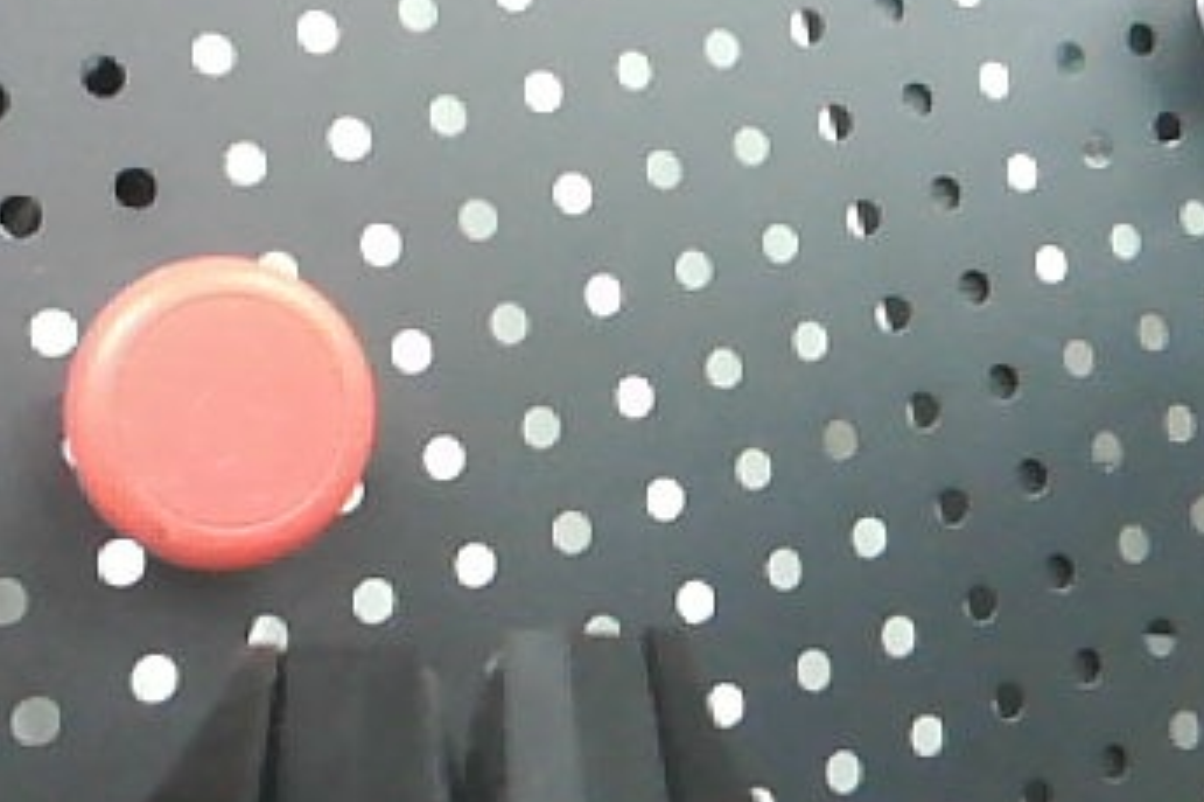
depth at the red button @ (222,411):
211 mm
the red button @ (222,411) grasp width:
39 mm
